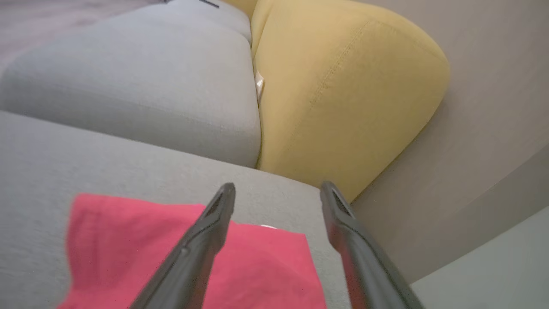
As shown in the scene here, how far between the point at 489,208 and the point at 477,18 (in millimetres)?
399

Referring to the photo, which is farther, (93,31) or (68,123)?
(93,31)

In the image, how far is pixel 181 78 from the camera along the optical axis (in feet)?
1.758

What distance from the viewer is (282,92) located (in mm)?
554

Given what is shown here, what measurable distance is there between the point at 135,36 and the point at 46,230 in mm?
644

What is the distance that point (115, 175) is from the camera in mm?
256

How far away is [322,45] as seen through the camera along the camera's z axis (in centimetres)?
41.3

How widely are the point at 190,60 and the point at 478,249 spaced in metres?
0.863

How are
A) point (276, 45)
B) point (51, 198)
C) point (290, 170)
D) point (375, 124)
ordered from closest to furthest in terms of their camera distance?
point (51, 198) < point (375, 124) < point (290, 170) < point (276, 45)

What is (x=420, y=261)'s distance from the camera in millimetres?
482

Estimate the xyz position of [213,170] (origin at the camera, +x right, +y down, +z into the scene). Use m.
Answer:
(-0.100, -0.003, 0.343)

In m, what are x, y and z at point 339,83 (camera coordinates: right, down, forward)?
(0.122, -0.166, 0.398)

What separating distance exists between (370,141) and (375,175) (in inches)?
4.95

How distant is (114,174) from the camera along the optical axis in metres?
0.257

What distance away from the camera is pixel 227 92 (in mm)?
597

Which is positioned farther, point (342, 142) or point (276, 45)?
point (276, 45)

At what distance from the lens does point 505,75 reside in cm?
35.9
